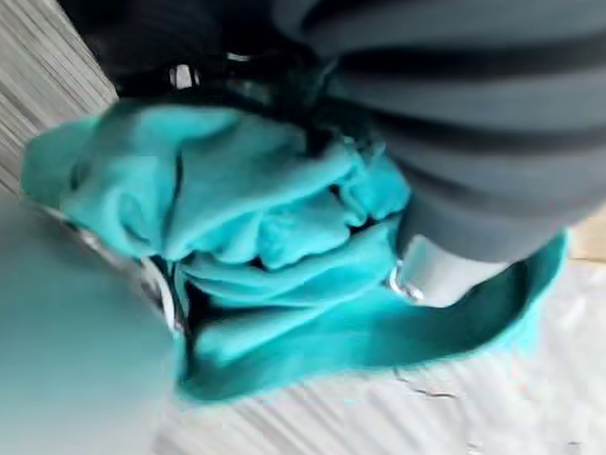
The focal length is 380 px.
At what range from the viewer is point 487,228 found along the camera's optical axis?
8.5cm

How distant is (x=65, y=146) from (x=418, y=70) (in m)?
0.128

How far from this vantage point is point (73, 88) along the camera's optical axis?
20.12 inches

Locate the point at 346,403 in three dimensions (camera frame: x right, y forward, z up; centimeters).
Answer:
(8.5, 77.6, -35.1)

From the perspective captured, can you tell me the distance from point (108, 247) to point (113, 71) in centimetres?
4.5

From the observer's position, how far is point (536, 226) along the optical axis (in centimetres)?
8.4

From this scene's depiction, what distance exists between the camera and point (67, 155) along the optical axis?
131mm

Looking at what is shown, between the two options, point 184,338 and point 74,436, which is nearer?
point 74,436

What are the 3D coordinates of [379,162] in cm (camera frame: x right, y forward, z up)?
(2.0, 10.5, 1.8)

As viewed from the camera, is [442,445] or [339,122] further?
[442,445]

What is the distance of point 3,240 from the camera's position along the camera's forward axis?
0.257 feet

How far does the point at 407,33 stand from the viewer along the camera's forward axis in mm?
58

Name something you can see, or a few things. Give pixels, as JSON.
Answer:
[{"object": "bunched teal cloth", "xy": [252, 244]}]

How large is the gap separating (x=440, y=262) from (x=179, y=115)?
7.4 centimetres

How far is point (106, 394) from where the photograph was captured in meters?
0.089

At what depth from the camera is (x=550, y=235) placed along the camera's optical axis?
0.088 meters

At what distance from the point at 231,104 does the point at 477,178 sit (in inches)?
2.44

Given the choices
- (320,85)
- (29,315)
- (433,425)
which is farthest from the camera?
(433,425)
